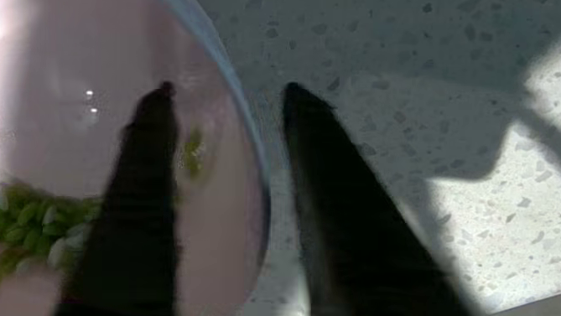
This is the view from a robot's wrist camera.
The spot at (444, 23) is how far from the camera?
Roughly 0.146 m.
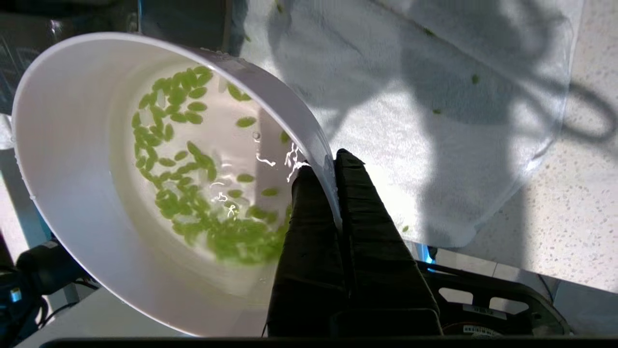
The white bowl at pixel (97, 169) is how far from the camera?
Roughly 0.160 m.
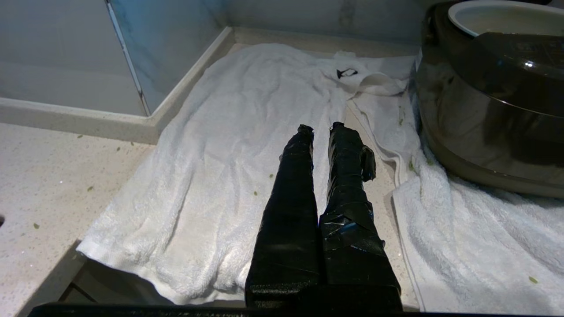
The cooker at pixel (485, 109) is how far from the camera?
Roughly 0.319 m.
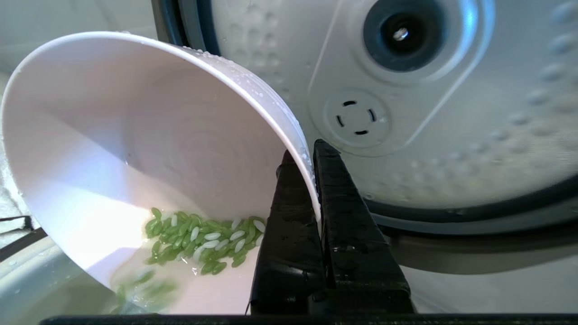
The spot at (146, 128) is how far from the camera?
Roughly 0.162 m.
